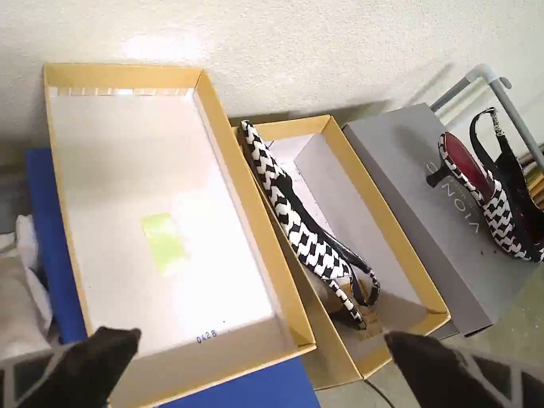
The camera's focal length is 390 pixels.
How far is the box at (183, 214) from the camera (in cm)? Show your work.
Actual size ≈ 15.7 cm
Edge pixels: (68, 245), (259, 194)
Size in pixels = √((259 - 68)² + (245 - 194)²) = 198 px
Distance = focal length · actual size / size in pixels = 390 · 15.7 / 198 = 30.9 cm
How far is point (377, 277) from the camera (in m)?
0.468
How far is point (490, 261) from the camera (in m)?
0.438
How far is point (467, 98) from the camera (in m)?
0.658
